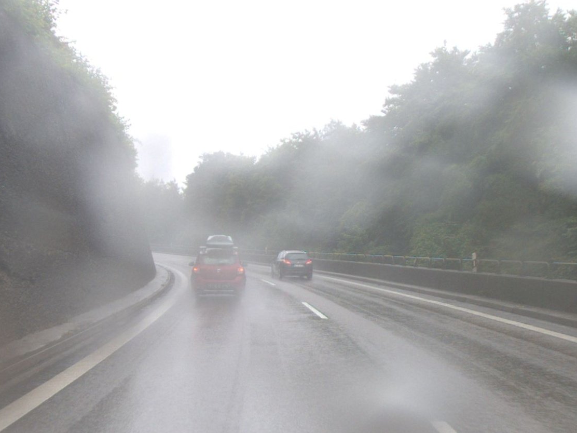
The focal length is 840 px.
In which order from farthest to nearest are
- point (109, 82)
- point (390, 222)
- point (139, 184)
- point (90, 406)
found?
1. point (390, 222)
2. point (139, 184)
3. point (109, 82)
4. point (90, 406)

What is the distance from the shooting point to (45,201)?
1714cm

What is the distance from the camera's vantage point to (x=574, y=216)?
3659 centimetres

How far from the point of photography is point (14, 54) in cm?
1812

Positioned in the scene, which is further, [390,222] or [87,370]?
[390,222]

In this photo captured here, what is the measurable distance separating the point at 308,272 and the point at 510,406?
115 ft

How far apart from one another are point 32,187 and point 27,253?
205cm

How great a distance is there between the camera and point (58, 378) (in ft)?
32.8

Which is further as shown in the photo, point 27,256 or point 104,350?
point 27,256

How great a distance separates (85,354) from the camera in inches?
484

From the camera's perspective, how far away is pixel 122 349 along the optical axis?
13141 mm

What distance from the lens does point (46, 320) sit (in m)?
14.6

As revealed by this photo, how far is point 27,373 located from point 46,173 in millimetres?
7986

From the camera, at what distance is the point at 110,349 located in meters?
13.0

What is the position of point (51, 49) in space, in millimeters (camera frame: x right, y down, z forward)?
(-6345, -4249, 22515)

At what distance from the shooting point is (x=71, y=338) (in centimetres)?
1392

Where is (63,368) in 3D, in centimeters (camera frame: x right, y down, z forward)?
(-296, 190, 1093)

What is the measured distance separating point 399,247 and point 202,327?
46630 millimetres

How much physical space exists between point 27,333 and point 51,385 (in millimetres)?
3963

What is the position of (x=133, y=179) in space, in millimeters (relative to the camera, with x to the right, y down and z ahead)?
(-11038, -2520, 59665)

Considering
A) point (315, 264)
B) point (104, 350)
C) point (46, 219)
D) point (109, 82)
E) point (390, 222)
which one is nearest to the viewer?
point (104, 350)

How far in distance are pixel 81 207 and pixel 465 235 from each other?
28.7 meters

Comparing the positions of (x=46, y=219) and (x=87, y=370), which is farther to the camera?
(x=46, y=219)
